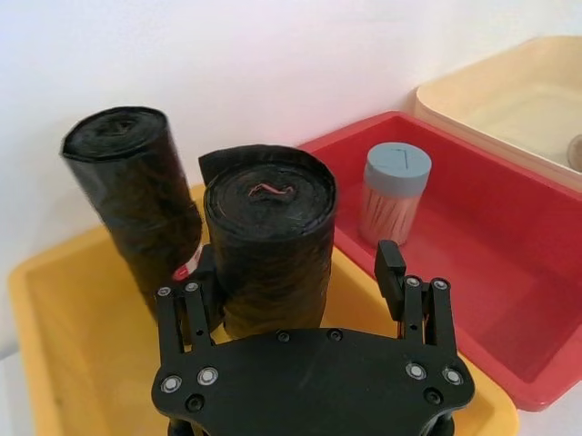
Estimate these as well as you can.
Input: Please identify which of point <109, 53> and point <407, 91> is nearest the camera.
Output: point <109, 53>
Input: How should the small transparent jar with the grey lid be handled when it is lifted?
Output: It should be gripped gently around its sides and kept upright so that the thin sticks inside do not spill.
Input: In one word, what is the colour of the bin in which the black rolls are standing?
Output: Yellow
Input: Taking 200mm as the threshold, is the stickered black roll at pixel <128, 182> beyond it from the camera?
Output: no
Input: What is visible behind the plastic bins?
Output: A plain white wall
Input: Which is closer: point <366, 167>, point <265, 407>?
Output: point <265, 407>
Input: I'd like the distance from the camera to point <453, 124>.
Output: approximately 346mm
